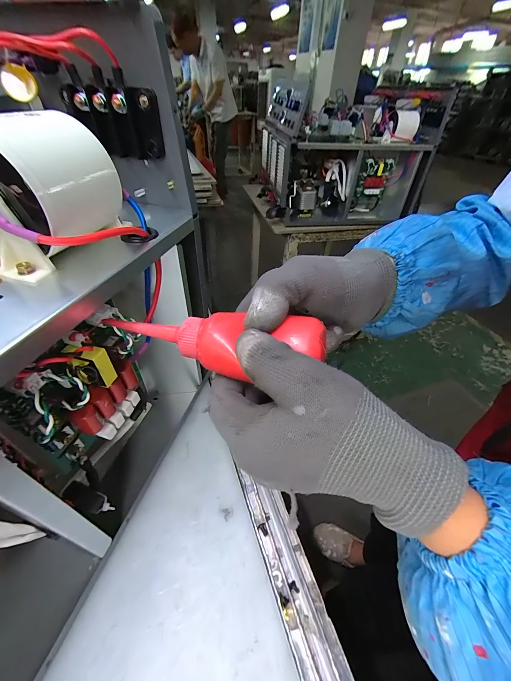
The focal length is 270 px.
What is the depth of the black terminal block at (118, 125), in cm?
24.2
